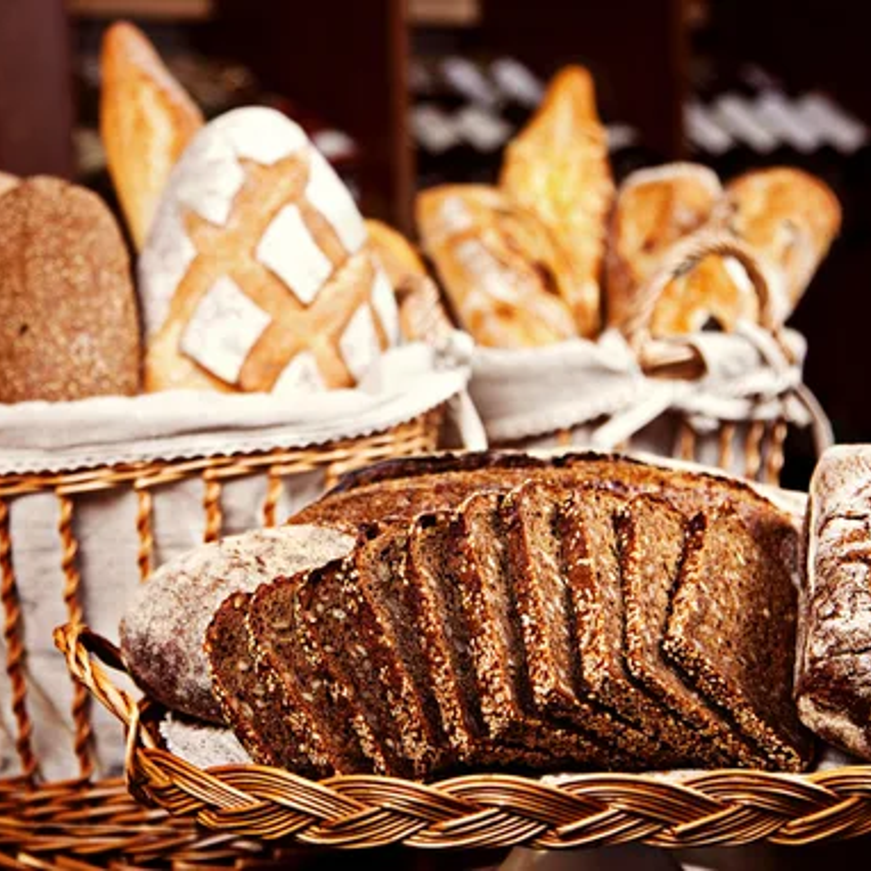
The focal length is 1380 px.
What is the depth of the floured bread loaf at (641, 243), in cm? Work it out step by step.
Edge pixels: (718, 176), (605, 302)
Physical size: about 19.5 cm
Apparent size = sqrt((718 - 605)^2 + (302 - 176)^2) = 169 px
Depth = focal length * physical size / apparent size = 1380 * 19.5 / 169 = 159.2 cm
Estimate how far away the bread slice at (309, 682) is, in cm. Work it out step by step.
Edge pixels: (329, 561), (328, 777)
Physical size: about 11.2 cm
Apparent size = sqrt((329 - 328)^2 + (777 - 561)^2) = 216 px
Depth = focal length * physical size / apparent size = 1380 * 11.2 / 216 = 71.6 cm
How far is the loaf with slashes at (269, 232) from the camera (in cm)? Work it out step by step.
Edge pixels: (261, 106), (261, 393)
Physical size: about 23.3 cm
Apparent size = 393 - 106 = 287 px
Depth = focal length * physical size / apparent size = 1380 * 23.3 / 287 = 112.0 cm
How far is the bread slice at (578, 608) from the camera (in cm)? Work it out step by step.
Edge pixels: (590, 484), (590, 770)
Physical size: about 14.9 cm
Apparent size = 770 - 484 = 286 px
Depth = focal length * physical size / apparent size = 1380 * 14.9 / 286 = 71.9 cm
